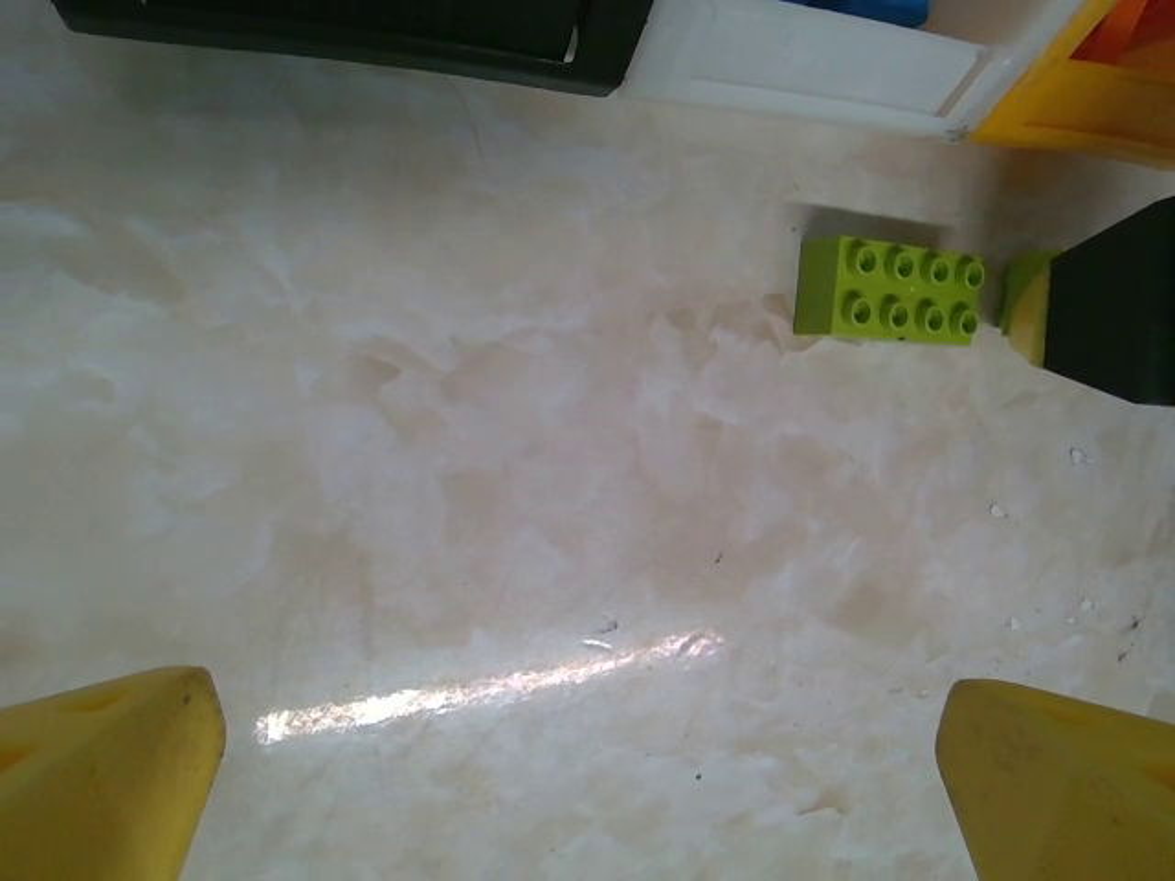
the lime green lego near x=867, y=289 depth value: 23.3 cm
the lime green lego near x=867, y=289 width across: 3.0 cm
